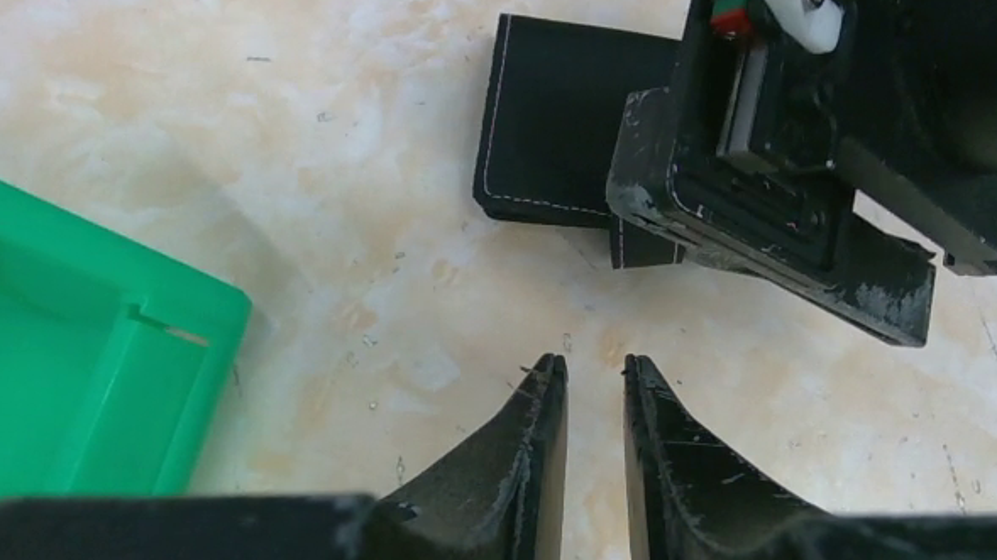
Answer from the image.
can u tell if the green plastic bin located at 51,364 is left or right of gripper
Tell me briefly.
Looks like left.
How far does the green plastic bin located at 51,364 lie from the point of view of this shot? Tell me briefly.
Estimated at 19.6 centimetres.
